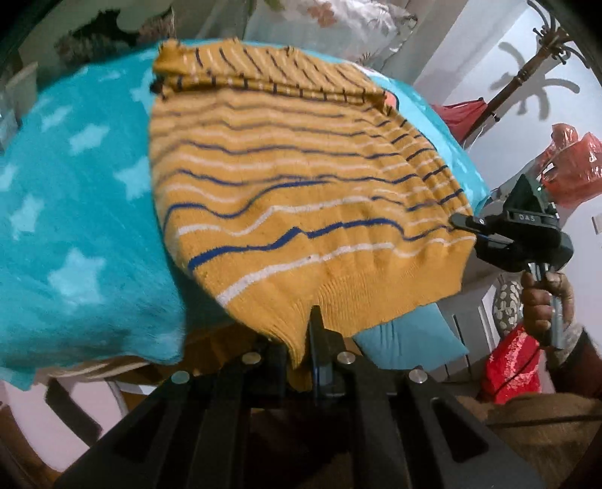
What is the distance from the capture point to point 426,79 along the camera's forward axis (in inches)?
29.20

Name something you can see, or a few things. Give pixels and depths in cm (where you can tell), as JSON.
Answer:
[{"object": "mustard sweater", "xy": [301, 195], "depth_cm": 18.0}, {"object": "coat stand", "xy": [532, 64]}, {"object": "turquoise star-patterned blanket", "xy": [74, 211]}]

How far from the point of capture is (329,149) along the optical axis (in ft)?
0.77

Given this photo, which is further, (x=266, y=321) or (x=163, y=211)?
(x=163, y=211)

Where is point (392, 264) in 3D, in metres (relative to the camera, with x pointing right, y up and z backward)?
(0.078, -0.010, -0.183)

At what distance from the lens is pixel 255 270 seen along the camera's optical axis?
123 mm

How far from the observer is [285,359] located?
0.08m

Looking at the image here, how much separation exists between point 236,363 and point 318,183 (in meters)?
0.16

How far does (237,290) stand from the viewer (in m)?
0.11

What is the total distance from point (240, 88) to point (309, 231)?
0.21m

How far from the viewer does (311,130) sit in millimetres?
242

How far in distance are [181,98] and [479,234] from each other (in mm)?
416

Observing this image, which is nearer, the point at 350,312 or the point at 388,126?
the point at 350,312

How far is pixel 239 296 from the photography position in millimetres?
108

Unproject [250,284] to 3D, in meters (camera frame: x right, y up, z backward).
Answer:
(-0.024, -0.016, -0.115)

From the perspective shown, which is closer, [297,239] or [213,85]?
[297,239]

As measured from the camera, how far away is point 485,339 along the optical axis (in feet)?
2.22

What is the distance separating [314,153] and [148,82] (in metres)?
0.26
